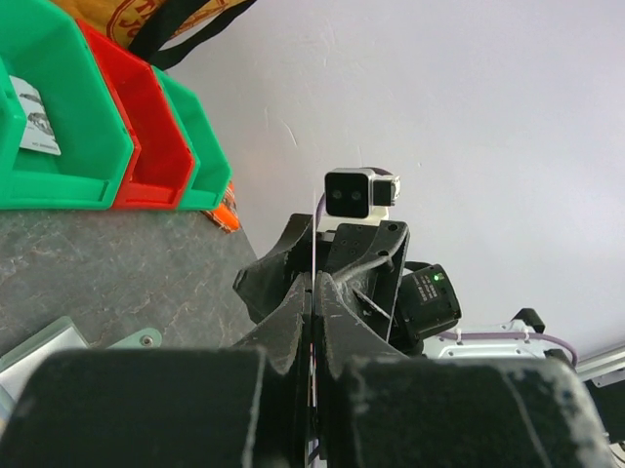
1. Check: the surface at column 95, row 312 nearer than 20 cm to camera?
no
2. Depth estimate for the surface at column 593, row 343, please. Measure in centimetres. A rough figure will do.
74 cm
3. I'm trying to tell which is farther from the camera, the surface at column 240, row 144 or the surface at column 101, row 58.
the surface at column 240, row 144
